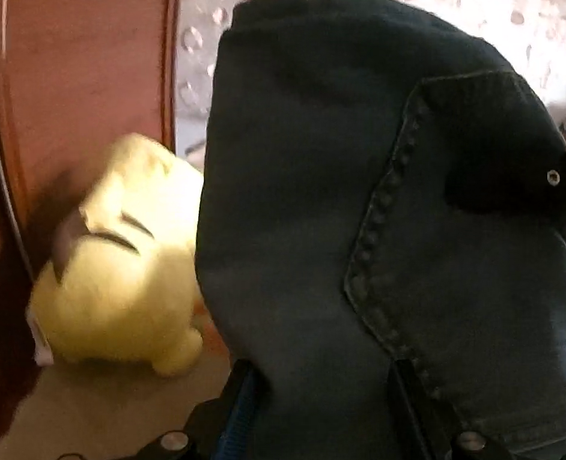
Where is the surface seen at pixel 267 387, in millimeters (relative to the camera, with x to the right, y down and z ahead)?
(-6, 49, 108)

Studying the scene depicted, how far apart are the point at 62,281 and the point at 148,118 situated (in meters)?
0.721

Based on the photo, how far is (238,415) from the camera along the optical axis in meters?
0.084

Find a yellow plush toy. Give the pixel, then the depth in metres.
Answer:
(119, 268), 0.396 metres

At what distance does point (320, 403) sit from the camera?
0.341ft

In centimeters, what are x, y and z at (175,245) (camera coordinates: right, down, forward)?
(-15.3, 2.0, 51.1)

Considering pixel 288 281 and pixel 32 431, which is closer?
pixel 288 281

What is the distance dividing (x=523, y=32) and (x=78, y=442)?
7.849 ft

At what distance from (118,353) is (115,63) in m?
0.641

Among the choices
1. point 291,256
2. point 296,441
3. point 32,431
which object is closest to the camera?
point 296,441

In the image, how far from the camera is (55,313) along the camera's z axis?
36.6cm

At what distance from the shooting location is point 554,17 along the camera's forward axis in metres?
1.419

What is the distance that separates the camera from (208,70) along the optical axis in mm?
1888

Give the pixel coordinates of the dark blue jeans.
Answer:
(329, 148)

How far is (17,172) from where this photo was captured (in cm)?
47.0

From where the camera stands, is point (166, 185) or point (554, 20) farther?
point (554, 20)

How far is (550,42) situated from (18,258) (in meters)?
2.467

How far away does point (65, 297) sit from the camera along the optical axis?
0.366 m

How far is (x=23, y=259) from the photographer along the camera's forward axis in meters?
0.514
